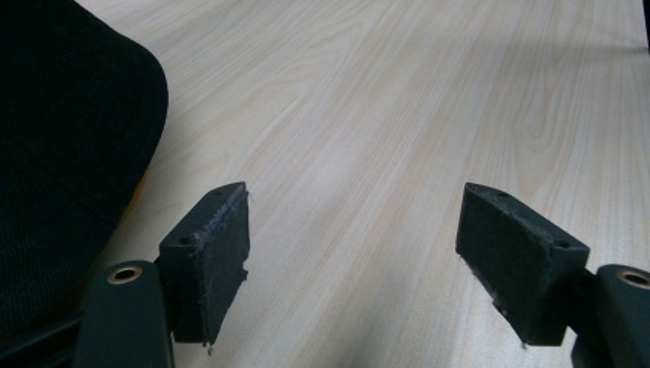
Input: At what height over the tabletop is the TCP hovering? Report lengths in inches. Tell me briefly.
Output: The drop is 2 in.
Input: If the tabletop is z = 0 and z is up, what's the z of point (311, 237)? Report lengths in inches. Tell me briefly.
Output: It's 0 in up.
